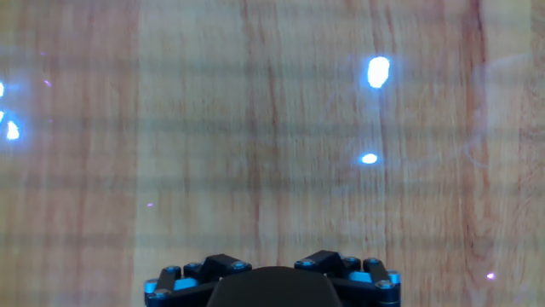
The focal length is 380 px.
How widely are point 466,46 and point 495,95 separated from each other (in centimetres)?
4.1

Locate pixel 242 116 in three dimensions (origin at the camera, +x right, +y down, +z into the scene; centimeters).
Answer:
(-2.4, -3.0, 26.8)

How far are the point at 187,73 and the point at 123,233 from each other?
11.8 cm

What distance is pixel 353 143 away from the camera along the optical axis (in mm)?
276

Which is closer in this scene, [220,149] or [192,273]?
[192,273]

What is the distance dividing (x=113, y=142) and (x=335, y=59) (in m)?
0.163

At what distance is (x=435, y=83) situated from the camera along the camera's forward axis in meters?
0.277

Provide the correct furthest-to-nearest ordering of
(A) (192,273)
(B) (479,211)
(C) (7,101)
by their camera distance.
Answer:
(B) (479,211) > (C) (7,101) > (A) (192,273)

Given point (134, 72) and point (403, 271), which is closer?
point (134, 72)

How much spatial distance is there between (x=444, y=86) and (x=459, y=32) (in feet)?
0.128

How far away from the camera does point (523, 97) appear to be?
0.282 m

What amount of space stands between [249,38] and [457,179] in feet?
0.594

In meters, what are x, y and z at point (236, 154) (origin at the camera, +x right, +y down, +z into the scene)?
(-0.028, -0.003, 0.270)

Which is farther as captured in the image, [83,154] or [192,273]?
[83,154]

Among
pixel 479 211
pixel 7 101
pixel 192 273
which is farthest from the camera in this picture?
pixel 479 211

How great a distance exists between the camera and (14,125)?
0.844ft

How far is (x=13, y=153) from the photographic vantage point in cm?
25.8

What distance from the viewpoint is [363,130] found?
276 millimetres

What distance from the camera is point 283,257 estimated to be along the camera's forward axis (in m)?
0.277

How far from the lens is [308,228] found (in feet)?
0.910

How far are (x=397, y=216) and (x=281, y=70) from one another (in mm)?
134

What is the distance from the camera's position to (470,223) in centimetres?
28.6

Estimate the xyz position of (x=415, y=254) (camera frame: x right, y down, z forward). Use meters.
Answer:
(0.103, 0.070, 0.285)
